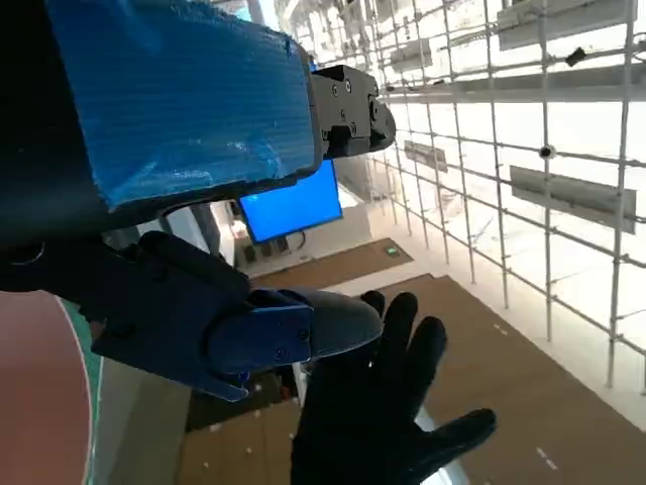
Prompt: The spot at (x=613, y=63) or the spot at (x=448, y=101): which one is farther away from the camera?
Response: spot at (x=448, y=101)

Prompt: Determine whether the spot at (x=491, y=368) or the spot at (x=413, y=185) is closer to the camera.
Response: spot at (x=491, y=368)

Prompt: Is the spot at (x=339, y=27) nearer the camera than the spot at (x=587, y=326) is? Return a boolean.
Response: false

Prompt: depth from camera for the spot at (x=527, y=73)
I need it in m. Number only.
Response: 2.73

